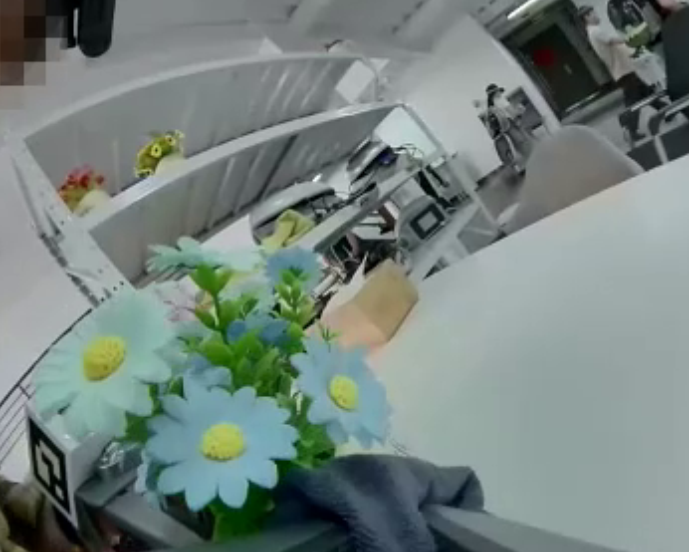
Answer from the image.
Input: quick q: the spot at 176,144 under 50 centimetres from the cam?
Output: No
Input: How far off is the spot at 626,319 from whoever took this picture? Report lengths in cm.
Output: 14.7 centimetres
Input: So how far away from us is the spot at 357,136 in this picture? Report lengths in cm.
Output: 208.2 centimetres
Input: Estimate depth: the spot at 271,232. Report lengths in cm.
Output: 123.1 centimetres
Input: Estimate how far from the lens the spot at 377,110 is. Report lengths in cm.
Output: 179.1 centimetres
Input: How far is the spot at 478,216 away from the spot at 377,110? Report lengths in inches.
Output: 38.6 inches
